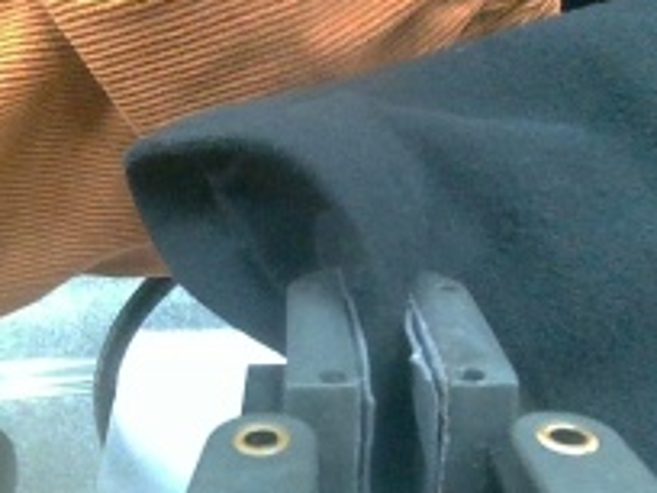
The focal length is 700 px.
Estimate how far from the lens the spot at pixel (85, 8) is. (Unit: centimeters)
14.8cm
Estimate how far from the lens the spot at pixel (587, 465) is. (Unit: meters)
0.067m
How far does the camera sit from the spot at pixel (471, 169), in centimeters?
14.4cm
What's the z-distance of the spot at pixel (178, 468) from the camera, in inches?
11.5in
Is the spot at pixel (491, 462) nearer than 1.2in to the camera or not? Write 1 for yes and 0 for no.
0
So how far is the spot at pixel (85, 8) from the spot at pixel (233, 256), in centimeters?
6.1cm
